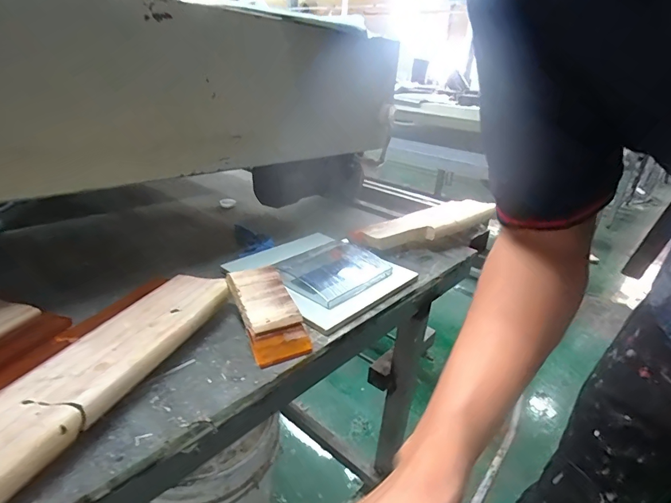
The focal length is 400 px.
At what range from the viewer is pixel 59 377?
12.92 inches

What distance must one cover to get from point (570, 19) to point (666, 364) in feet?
1.296

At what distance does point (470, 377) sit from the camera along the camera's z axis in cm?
28.0

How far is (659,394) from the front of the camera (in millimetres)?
450

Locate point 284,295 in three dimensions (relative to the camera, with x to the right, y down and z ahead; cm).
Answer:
(-5.7, 5.0, 45.1)

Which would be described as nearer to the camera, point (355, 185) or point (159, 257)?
point (159, 257)

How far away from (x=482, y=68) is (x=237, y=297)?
12.77 inches

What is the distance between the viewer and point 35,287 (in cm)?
49.0

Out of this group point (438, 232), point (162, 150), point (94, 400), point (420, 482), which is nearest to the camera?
point (420, 482)

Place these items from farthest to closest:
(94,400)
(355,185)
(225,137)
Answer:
(355,185), (225,137), (94,400)

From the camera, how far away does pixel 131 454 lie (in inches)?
11.74

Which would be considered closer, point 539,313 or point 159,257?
point 539,313

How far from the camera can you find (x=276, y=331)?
16.56 inches

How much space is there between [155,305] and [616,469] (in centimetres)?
58.5

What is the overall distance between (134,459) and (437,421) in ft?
0.727

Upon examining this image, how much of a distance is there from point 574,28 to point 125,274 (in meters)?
0.569

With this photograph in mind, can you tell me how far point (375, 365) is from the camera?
0.796 meters

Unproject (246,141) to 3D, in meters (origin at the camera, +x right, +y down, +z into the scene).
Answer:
(-0.120, -0.150, 0.544)

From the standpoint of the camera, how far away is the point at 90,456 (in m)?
0.294

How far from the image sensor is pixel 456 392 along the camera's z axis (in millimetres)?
276

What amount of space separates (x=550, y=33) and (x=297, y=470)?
1.117 m

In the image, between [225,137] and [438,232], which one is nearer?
[225,137]

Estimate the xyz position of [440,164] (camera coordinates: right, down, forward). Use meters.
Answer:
(0.457, -0.380, 1.744)
